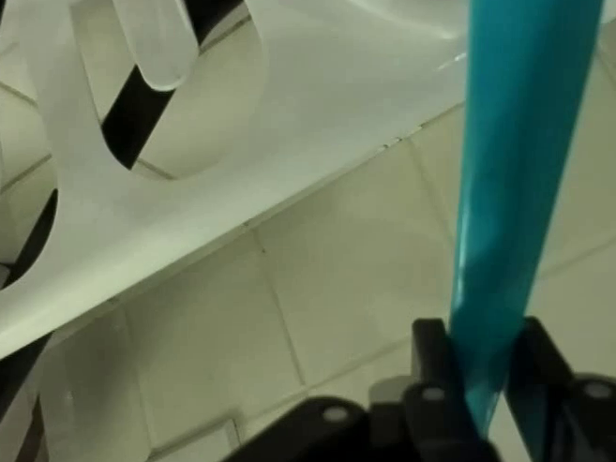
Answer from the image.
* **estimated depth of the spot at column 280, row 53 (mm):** 205
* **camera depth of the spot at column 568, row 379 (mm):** 127
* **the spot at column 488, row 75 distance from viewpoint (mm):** 109
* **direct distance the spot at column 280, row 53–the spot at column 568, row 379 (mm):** 126
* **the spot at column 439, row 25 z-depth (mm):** 183
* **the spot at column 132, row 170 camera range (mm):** 234
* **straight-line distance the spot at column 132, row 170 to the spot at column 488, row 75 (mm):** 151
